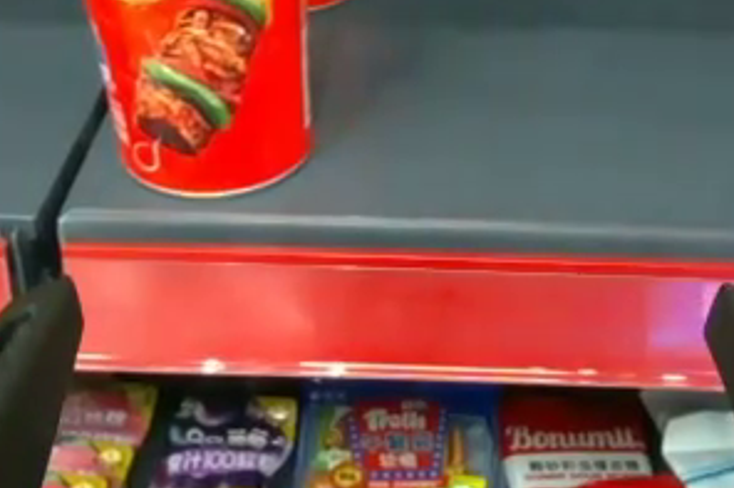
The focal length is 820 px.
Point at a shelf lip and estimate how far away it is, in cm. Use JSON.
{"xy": [293, 310], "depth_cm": 24.7}
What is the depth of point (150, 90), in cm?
23.7
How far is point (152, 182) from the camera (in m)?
0.260
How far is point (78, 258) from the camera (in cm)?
24.8
